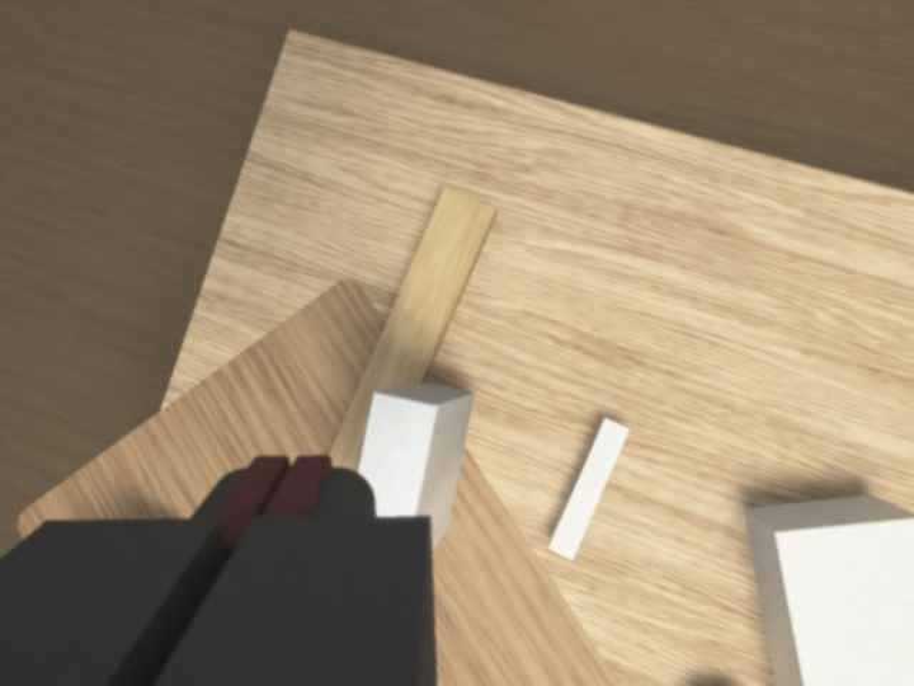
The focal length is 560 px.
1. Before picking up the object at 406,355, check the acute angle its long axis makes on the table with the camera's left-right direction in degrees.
66°.
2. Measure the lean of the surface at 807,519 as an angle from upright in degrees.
0°.
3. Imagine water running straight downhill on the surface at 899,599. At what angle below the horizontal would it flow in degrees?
0°.
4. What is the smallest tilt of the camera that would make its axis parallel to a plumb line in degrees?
10°.
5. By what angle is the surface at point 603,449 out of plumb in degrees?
89°.
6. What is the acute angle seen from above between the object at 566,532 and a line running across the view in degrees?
67°.
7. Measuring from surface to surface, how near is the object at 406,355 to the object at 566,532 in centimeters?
10 cm.
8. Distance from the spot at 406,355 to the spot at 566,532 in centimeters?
13 cm.
